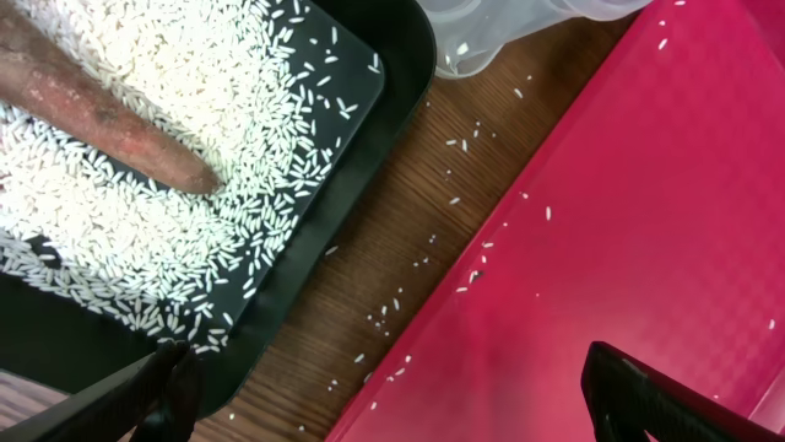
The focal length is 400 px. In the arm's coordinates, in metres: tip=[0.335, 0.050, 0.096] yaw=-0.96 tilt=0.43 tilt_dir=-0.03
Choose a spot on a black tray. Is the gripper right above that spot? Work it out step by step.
Black tray: pixel (368, 147)
Where the gripper would land: (333, 266)
Offset right in the picture ~ 0.013 m
Offset up in the picture ~ 0.057 m
Picture right, in the arm's axes = (cos(yaw), sin(yaw)) = (cos(-0.96), sin(-0.96)) = (0.574, -0.819)
Picture up, in the arm's axes = (-sin(yaw), cos(yaw)) = (0.819, 0.574)
Move = offset right * picture right + offset up * picture up = 0.013 * (0.574, -0.819) + 0.057 * (0.819, 0.574) = (0.054, 0.022) m
New position = tip + move = (0.335, 0.050) + (0.054, 0.022) = (0.389, 0.072) m
Distance to move = sqrt(0.054**2 + 0.022**2) = 0.058 m
Lined up (within 0.02 m)? 0.058 >= 0.02, so no
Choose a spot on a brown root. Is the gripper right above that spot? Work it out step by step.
Brown root: pixel (98, 117)
Where the gripper would land: (333, 266)
Offset right in the picture ~ -0.088 m
Offset up in the picture ~ 0.064 m
Picture right, in the arm's axes = (cos(yaw), sin(yaw)) = (cos(-0.96), sin(-0.96)) = (0.574, -0.819)
Picture up, in the arm's axes = (-sin(yaw), cos(yaw)) = (0.819, 0.574)
Move = offset right * picture right + offset up * picture up = -0.088 * (0.574, -0.819) + 0.064 * (0.819, 0.574) = (0.002, 0.109) m
New position = tip + move = (0.335, 0.050) + (0.002, 0.109) = (0.337, 0.159) m
Distance to move = sqrt(0.002**2 + 0.109**2) = 0.109 m
Lined up (within 0.02 m)? 0.109 >= 0.02, so no
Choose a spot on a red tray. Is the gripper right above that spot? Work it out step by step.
Red tray: pixel (613, 246)
Where the gripper would land: (333, 266)
Offset right in the picture ~ 0.170 m
Offset up in the picture ~ 0.004 m
Picture right, in the arm's axes = (cos(yaw), sin(yaw)) = (cos(-0.96), sin(-0.96)) = (0.574, -0.819)
Picture up, in the arm's axes = (-sin(yaw), cos(yaw)) = (0.819, 0.574)
Move = offset right * picture right + offset up * picture up = 0.170 * (0.574, -0.819) + 0.004 * (0.819, 0.574) = (0.101, -0.137) m
New position = tip + move = (0.335, 0.050) + (0.101, -0.137) = (0.436, -0.087) m
Distance to move = sqrt(0.101**2 + (-0.137)**2) = 0.170 m
Lined up (within 0.02 m)? 0.170 >= 0.02, so no
